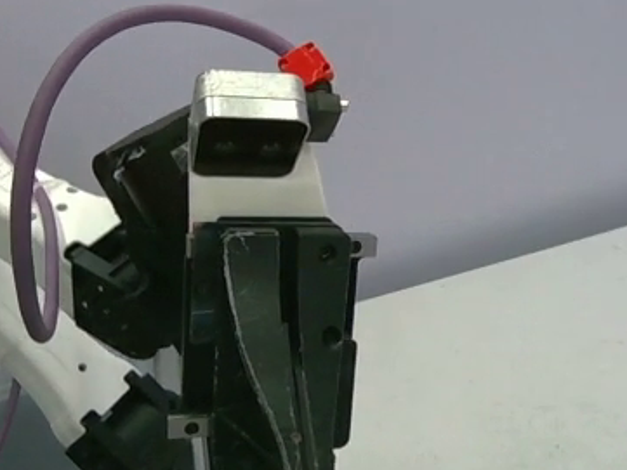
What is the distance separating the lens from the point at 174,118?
0.32m

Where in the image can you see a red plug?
(310, 61)

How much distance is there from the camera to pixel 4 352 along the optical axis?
47.4cm

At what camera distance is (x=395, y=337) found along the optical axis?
72.3 cm

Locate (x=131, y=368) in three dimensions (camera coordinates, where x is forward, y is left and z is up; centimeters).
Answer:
(51.5, 13.6, -10.0)

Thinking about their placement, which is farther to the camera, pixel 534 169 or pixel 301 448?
pixel 534 169

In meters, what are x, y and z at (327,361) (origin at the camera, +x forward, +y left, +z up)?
(0.238, -0.005, -0.044)

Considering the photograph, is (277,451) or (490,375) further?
(490,375)

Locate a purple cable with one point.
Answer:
[160,18]

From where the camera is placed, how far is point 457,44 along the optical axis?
0.74 metres

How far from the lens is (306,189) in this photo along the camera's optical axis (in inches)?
10.39

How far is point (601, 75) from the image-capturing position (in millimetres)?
798

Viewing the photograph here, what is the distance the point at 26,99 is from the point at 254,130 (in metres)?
0.49

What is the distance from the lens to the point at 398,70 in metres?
0.74

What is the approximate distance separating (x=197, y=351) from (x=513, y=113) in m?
0.63

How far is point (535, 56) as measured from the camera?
76.8 centimetres

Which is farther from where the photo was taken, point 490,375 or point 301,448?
point 490,375

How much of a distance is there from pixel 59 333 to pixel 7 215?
107 millimetres

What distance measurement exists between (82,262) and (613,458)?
43.1 centimetres
